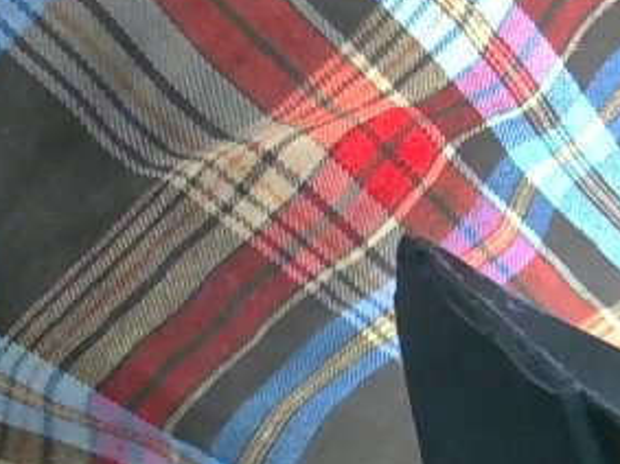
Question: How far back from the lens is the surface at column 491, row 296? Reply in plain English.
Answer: That's 11.7 cm.

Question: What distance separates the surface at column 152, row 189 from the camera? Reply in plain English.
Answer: I'd say 15.5 cm.

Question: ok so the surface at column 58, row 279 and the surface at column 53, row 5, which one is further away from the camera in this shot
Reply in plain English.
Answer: It's the surface at column 58, row 279.

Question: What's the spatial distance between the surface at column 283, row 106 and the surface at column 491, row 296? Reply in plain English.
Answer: 5.8 cm or so.

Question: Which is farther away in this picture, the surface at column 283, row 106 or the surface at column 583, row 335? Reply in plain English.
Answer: The surface at column 283, row 106 is further away.

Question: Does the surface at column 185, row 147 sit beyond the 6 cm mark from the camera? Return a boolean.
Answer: true

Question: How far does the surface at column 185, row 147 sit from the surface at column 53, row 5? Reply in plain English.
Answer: roughly 3.6 cm

